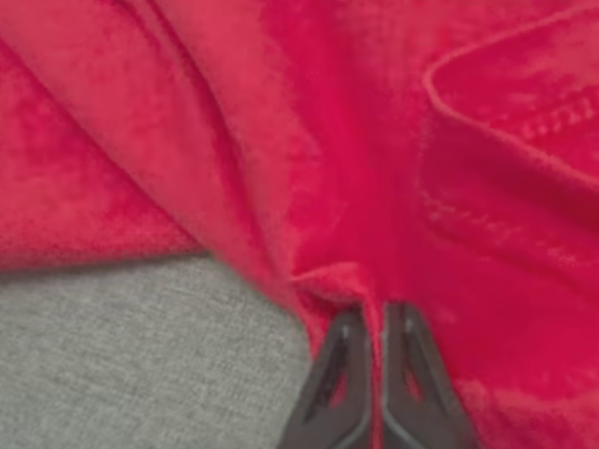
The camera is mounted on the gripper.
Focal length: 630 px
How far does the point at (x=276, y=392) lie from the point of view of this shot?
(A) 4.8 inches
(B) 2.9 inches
A

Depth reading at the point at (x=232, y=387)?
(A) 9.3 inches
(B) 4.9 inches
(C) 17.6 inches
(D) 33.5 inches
B

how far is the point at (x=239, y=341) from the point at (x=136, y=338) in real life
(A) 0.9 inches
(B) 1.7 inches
A

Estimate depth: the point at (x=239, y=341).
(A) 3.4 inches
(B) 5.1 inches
B

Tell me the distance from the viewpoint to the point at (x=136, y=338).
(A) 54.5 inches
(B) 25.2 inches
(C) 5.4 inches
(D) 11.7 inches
C

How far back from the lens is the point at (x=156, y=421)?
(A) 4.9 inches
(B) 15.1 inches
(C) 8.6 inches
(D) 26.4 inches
A

